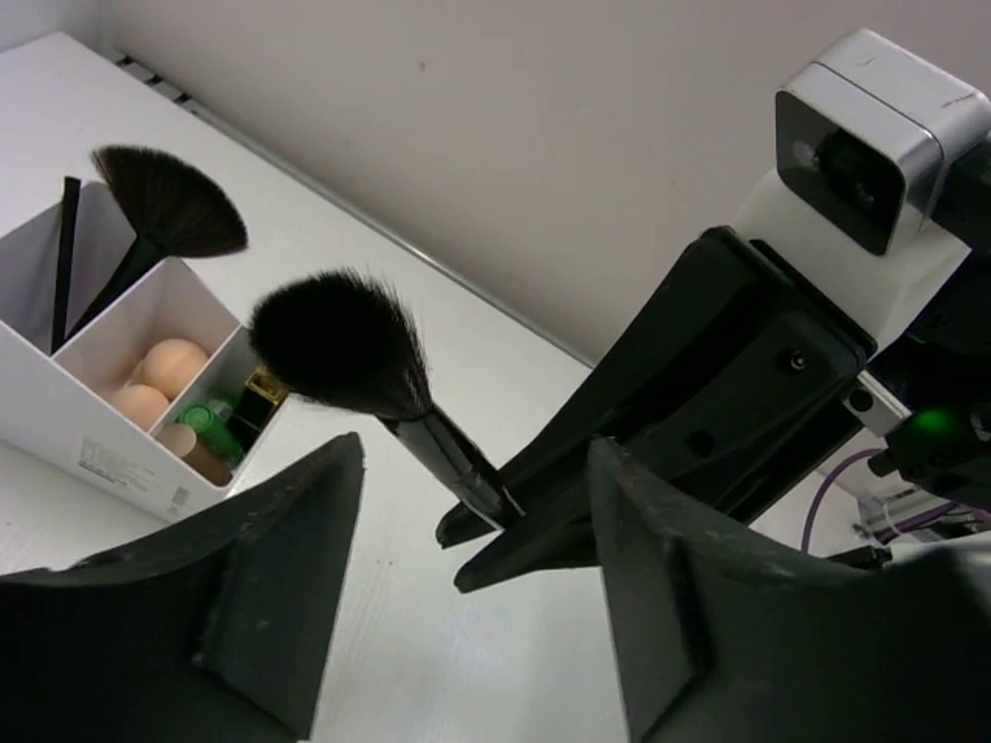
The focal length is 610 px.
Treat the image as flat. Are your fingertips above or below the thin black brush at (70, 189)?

below

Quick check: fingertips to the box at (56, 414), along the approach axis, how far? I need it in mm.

103 mm

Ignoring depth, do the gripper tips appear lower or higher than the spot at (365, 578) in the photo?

higher

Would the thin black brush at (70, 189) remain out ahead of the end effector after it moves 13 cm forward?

yes

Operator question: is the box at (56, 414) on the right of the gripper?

no

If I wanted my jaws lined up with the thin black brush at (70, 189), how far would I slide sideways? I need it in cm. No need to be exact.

left 21 cm

